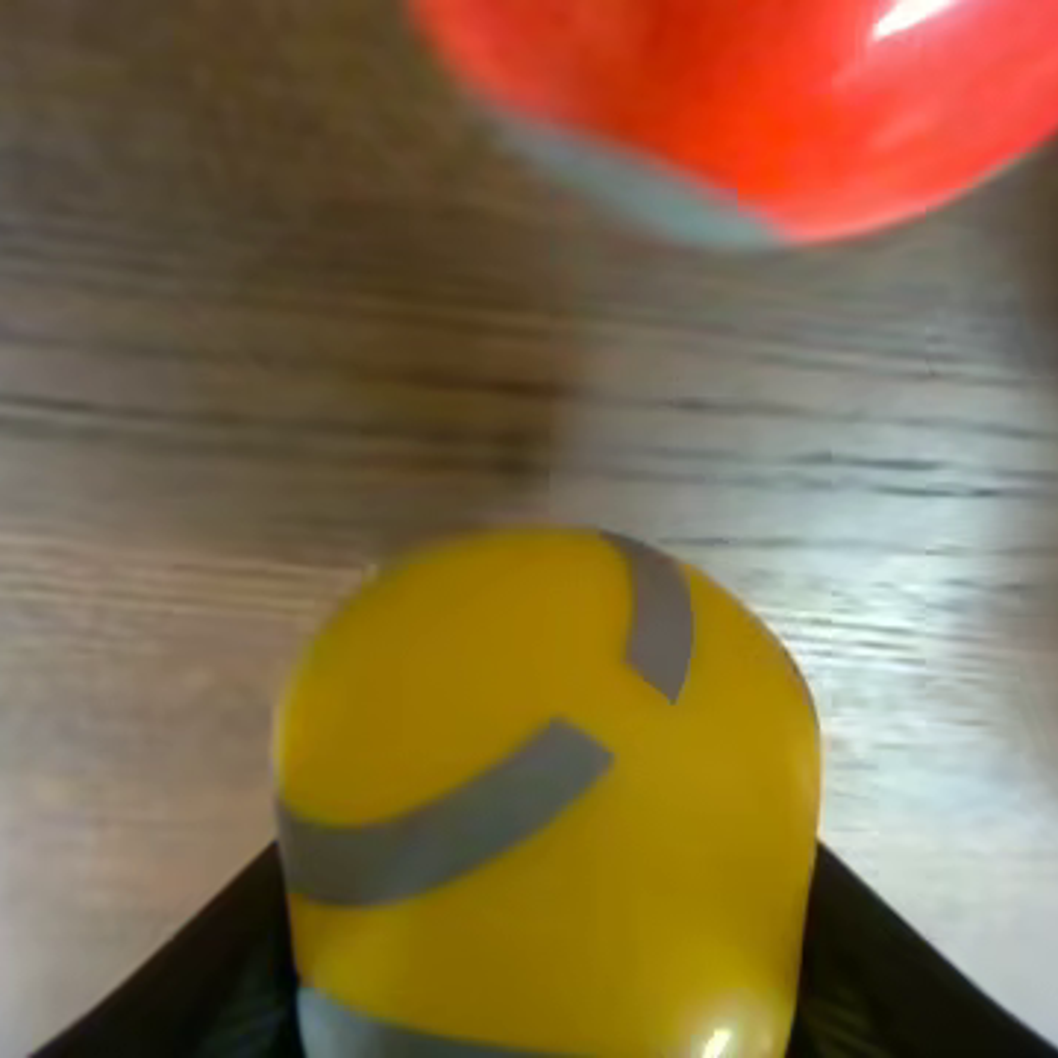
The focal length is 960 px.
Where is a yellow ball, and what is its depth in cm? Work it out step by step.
Location: (545, 730)
Opposite edges: (280, 793), (818, 793)
Span in the image = 818 - 280 = 538 px
Physical span ≈ 4.4 cm
Distance = focal length * physical span / span in the image = 960 * 4.4 / 538 = 7.9 cm
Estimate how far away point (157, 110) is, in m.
0.100
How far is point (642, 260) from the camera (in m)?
0.115
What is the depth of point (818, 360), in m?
0.125
